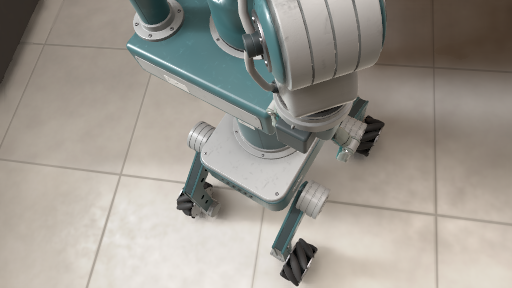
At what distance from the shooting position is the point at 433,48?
146.3 cm

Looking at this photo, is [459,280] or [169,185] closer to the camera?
[459,280]

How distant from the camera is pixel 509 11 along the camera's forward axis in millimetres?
1480

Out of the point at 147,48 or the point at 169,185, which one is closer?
the point at 147,48

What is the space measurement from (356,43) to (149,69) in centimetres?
50.7

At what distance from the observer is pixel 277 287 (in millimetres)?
1210

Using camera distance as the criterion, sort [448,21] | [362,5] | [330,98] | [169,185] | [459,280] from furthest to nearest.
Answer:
[448,21] > [169,185] > [459,280] > [330,98] > [362,5]

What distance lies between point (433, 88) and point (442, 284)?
727 mm

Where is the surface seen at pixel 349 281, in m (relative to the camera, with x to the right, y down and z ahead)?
(0.314, 0.461, 1.188)

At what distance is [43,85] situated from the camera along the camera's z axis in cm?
165.5

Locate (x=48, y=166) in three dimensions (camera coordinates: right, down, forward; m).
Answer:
(-0.876, 0.095, 1.495)

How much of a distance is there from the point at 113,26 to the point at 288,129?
1695 mm

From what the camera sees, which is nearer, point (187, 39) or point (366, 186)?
point (187, 39)

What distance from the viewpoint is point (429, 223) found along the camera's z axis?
122.1cm

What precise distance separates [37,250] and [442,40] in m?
1.828

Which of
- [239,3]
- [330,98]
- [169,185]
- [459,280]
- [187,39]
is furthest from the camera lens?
[169,185]

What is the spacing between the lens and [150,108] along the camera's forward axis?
1.534 metres

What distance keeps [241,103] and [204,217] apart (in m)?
0.880

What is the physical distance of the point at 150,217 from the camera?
4.452 ft

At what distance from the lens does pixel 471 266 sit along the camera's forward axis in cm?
115.7

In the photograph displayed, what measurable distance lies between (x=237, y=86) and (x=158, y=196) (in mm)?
957

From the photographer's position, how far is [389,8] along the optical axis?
156.2 cm

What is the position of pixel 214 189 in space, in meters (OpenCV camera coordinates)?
(-0.160, 0.175, 1.365)
